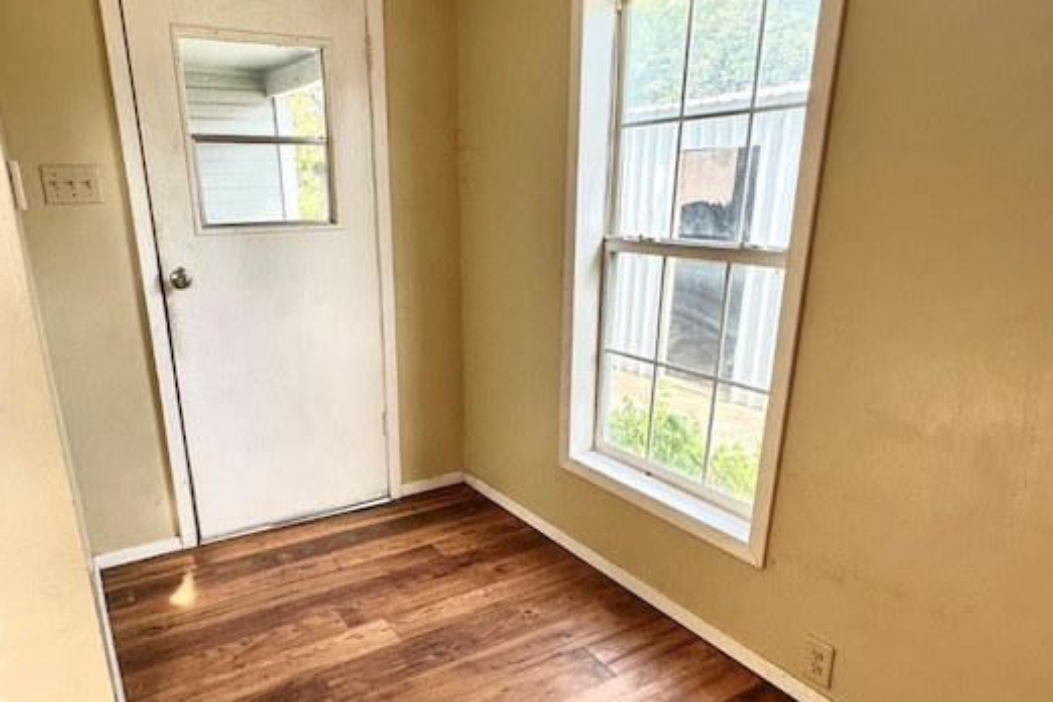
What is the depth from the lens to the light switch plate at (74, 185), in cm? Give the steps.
Edges: (40, 185), (101, 185)
Real span parallel to the image plane ~ 20.0 cm
Span in the image = 101 - 40 = 61 px
Focal length ~ 690 px
Distance = focal length * real span / span in the image = 690 * 20.0 / 61 = 226.2 cm
